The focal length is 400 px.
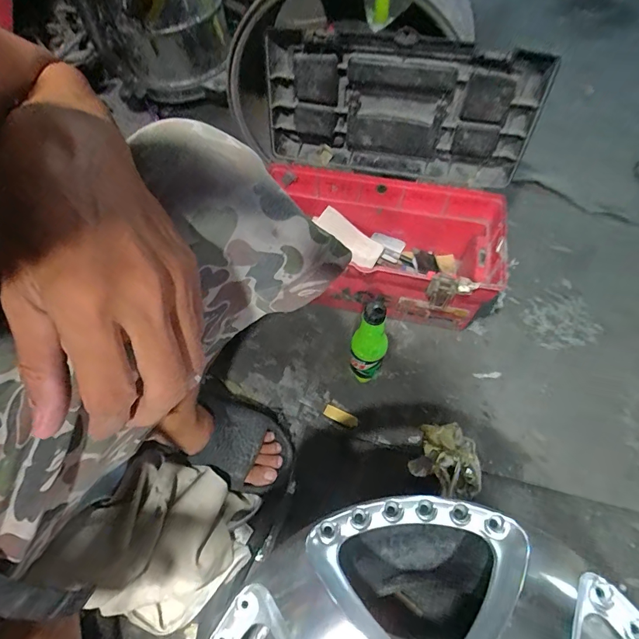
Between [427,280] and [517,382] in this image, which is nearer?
[427,280]

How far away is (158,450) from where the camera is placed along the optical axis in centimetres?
59.2

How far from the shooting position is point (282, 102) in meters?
0.701

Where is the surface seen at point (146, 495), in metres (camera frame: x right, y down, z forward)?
(-0.231, 0.236, 0.533)

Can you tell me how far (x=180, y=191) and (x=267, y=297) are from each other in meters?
0.098

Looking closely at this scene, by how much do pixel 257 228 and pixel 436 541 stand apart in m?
0.381

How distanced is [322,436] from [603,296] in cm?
59.2

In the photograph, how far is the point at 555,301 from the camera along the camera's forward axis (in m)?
0.758

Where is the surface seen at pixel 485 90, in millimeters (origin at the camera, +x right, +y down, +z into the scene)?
(241, -333, 578)

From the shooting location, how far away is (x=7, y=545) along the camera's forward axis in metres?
0.267

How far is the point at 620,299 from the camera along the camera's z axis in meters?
0.743

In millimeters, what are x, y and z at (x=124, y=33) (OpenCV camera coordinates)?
(-476, -700, 971)

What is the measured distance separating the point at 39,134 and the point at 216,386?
0.560 meters

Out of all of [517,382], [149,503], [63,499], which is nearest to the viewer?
[63,499]

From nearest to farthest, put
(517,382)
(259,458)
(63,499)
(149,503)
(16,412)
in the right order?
(16,412) < (63,499) < (149,503) < (259,458) < (517,382)

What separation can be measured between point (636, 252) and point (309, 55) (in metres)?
0.728

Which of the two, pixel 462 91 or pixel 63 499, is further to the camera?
pixel 462 91

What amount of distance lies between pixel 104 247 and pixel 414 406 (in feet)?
1.928

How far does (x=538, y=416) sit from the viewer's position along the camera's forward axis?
65.0 cm

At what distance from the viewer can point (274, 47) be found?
25.51 inches

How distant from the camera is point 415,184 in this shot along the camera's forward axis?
0.687 meters

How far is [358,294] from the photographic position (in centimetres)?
70.9
